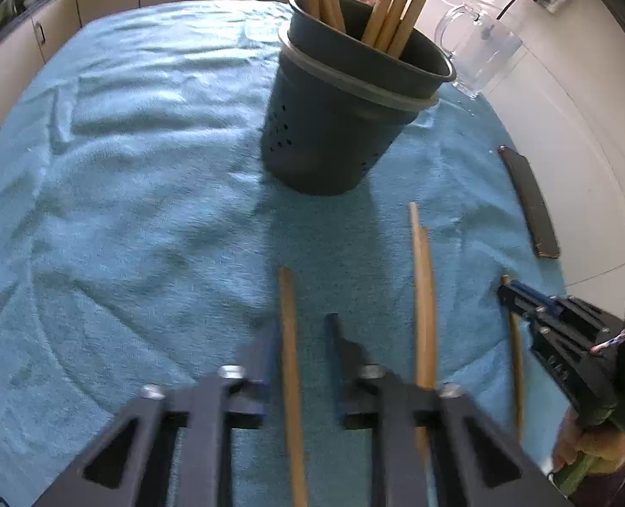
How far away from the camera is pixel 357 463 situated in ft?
0.371

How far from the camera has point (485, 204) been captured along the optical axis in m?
0.215

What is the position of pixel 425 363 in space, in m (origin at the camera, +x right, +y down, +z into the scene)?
(0.070, 0.068, 0.141)

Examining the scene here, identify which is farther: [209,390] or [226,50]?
[226,50]

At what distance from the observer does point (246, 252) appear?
0.447 feet

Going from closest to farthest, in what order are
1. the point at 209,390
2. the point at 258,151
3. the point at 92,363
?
the point at 209,390, the point at 92,363, the point at 258,151

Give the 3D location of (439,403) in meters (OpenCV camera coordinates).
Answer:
(0.041, 0.048, 0.067)

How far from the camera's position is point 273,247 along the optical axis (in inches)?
5.57

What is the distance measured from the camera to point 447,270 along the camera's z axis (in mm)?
173

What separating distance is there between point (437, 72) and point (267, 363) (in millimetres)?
148

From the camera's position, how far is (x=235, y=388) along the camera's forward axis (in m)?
0.072

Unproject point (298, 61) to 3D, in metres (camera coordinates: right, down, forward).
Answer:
(-0.005, -0.075, 0.082)

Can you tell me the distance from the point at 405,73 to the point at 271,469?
18.9 centimetres

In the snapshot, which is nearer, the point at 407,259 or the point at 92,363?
the point at 92,363

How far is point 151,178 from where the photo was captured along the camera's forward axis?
0.132 m

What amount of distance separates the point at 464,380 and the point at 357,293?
109mm

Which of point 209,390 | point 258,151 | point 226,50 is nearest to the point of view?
point 209,390

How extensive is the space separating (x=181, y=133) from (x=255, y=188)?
69mm

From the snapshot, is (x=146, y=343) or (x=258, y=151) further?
(x=258, y=151)

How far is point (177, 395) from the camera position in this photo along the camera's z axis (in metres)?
0.068

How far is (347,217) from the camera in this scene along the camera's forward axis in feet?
0.530

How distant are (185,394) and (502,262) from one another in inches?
10.14

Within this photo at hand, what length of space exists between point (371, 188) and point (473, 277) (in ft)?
0.358
